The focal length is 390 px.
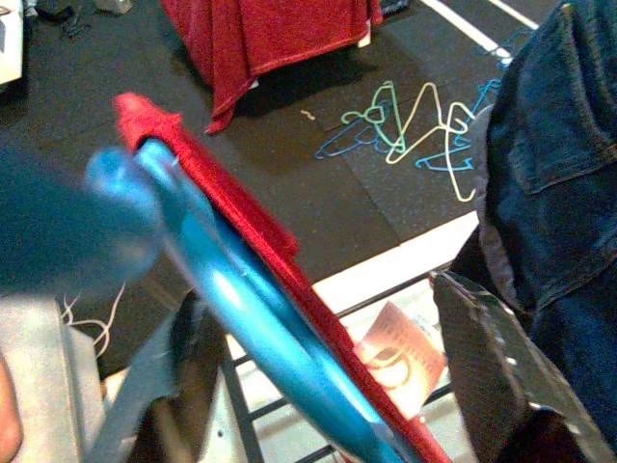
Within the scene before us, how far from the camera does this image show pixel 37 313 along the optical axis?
68.5 centimetres

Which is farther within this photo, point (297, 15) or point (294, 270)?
point (297, 15)

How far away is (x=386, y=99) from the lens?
1.318m

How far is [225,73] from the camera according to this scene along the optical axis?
120.8cm

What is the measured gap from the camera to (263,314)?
0.258ft

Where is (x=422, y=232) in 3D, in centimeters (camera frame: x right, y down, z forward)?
(29.2, 0.6, 105.2)

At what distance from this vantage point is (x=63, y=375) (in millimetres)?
637

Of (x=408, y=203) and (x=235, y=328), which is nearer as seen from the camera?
(x=235, y=328)

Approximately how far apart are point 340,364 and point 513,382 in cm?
3.5

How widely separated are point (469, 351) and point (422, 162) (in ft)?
3.744

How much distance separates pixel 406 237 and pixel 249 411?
57.0 centimetres

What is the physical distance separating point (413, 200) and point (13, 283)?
1.101 m

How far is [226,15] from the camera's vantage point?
107.6 cm

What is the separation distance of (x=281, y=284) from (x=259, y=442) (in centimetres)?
85.6

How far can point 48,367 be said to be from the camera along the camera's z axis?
63.2 cm

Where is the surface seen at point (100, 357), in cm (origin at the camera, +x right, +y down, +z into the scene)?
(-51.6, 30.8, 95.5)

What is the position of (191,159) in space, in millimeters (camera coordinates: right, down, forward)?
(-27, -16, 89)

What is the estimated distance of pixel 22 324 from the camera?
66.3cm

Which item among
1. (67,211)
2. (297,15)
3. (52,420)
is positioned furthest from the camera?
(297,15)

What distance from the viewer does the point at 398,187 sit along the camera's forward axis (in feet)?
3.713

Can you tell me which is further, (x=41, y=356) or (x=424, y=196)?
(x=424, y=196)

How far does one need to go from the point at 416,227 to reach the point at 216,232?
1022 mm

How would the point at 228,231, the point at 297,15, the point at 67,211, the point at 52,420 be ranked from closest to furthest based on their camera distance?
the point at 67,211
the point at 228,231
the point at 52,420
the point at 297,15
